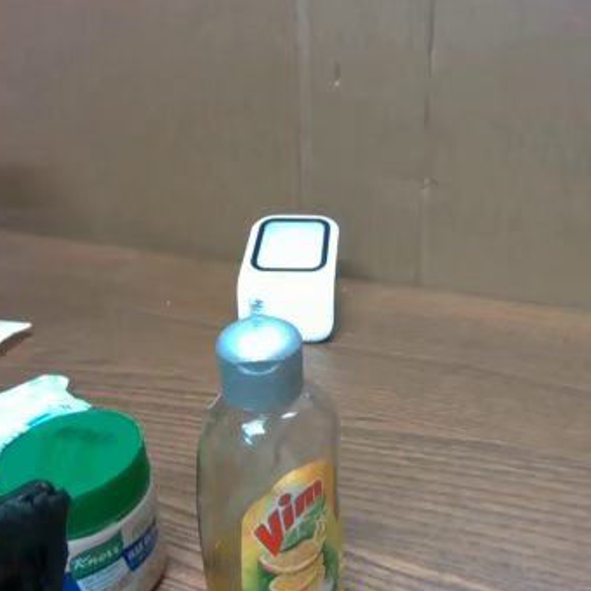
Prompt: Counting sideways only, which of the bottle near x=270, y=517 or the jar sits farther from the left side of the frame?
(a) the jar
(b) the bottle
Response: (b) the bottle

Prompt: Is the jar's pixel column index in the image higher than the bottle near x=270, y=517's?
(a) yes
(b) no
Response: (b) no

